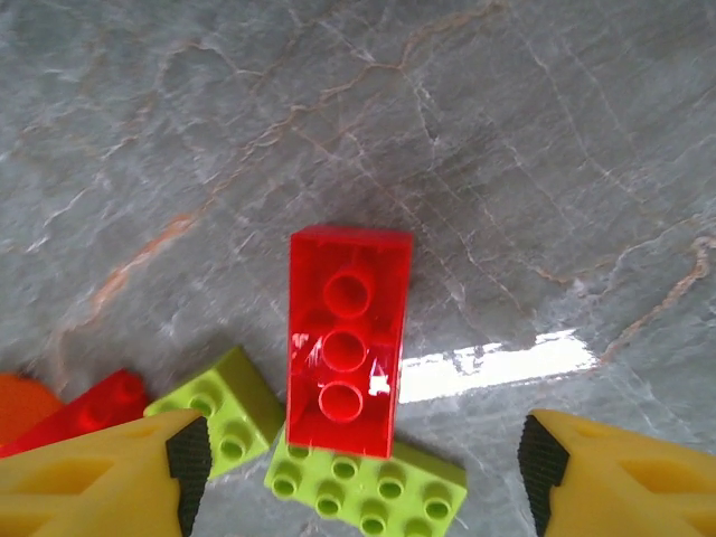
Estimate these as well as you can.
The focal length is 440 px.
<question>sideways + vertical offset from gripper axis to the long lime brick at 367,492
I need it in cm. Just the number. Use signs: + is right and down.</question>
<answer>(+0.1, +6.0)</answer>
<question>sideways + vertical offset from gripper axis to the red brick at 347,336
I need it in cm. Just the number. Use signs: + is right and down.</question>
<answer>(-0.5, -0.1)</answer>
<question>How far is it, along the gripper's heading, from the fingertips to the red brick at 347,336 (cm)? Just the number.</question>
<answer>3.3</answer>
<question>What is the forward (approach-axis) distance from the jaw tips to the long lime brick at 367,492 (cm)? Just the number.</question>
<answer>2.9</answer>
